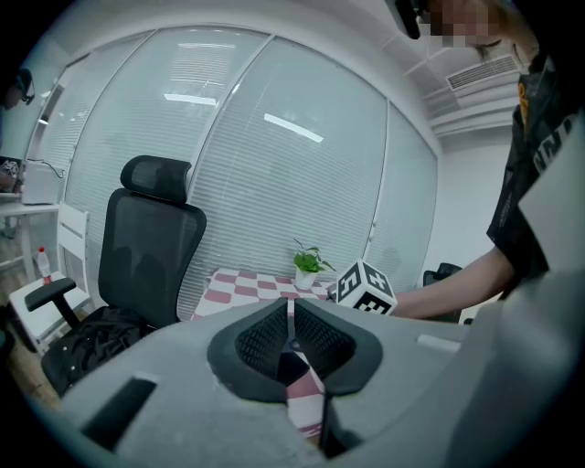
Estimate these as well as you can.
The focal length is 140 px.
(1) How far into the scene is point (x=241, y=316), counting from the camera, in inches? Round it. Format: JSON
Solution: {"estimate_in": 3}
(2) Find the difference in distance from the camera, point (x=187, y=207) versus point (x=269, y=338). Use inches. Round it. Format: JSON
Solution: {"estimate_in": 15}
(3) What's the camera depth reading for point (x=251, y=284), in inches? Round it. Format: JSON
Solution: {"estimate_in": 21}
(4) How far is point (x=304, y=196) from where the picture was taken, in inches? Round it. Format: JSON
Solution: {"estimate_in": 28}
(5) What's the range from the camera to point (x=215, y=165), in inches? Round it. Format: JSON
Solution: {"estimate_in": 23}
